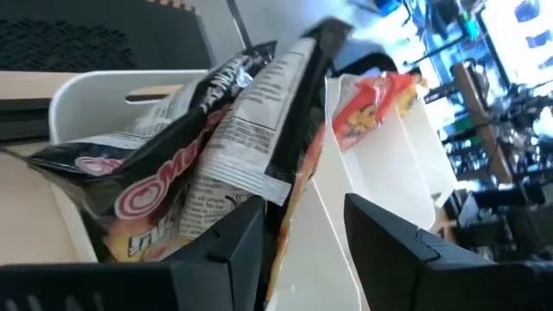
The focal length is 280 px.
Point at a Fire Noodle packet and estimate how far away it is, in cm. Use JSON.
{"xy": [260, 156], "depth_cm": 10.4}
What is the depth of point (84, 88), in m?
0.12
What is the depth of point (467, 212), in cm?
66.2
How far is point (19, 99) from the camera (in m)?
0.17
